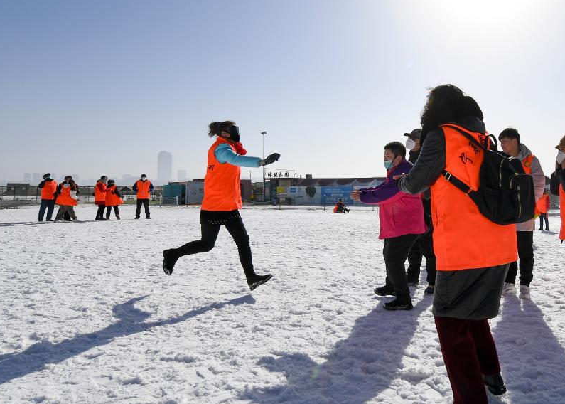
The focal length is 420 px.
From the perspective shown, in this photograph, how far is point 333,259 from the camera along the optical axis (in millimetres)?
6883

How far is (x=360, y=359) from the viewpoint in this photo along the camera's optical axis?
2725mm

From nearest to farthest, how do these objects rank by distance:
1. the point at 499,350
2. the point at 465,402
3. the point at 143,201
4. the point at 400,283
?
1. the point at 465,402
2. the point at 499,350
3. the point at 400,283
4. the point at 143,201

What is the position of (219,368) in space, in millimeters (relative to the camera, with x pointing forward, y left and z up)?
(2589, 393, -1044)

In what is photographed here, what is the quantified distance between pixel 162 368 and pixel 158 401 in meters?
0.45

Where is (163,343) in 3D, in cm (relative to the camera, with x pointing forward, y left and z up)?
(307, 87, -104)

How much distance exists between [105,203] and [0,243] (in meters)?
8.36

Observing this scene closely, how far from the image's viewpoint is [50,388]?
93.2 inches

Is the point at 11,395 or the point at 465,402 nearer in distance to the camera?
the point at 465,402

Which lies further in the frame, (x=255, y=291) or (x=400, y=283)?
(x=255, y=291)

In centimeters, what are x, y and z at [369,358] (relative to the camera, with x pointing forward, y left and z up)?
(274, -59, -106)

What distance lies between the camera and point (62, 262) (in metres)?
6.44

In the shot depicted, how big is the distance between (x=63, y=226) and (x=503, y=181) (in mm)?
13512

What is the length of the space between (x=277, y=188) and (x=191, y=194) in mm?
10599

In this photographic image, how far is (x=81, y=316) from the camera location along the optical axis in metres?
3.75

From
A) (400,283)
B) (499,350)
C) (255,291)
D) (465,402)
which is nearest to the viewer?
(465,402)

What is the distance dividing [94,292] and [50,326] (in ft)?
3.84

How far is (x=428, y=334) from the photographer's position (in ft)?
10.4

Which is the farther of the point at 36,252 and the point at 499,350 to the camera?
the point at 36,252

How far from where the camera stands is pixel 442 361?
261cm

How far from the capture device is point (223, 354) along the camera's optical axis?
283 centimetres

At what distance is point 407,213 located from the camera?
3.85 m

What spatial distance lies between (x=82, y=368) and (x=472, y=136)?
8.56 ft
